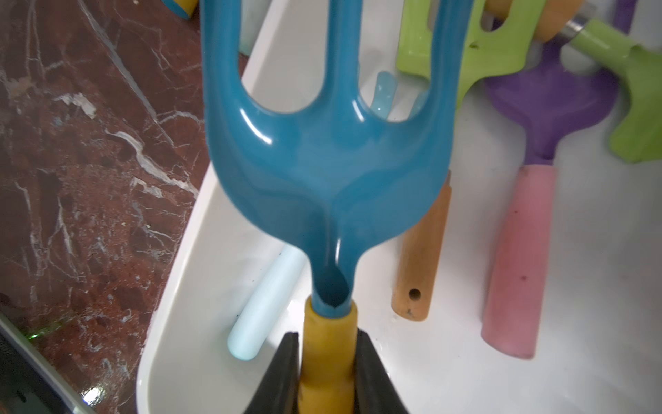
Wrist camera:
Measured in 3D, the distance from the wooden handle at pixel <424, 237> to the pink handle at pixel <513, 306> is 59 mm.
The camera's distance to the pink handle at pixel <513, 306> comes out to 131 mm.
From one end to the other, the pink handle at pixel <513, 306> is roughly 101 mm.
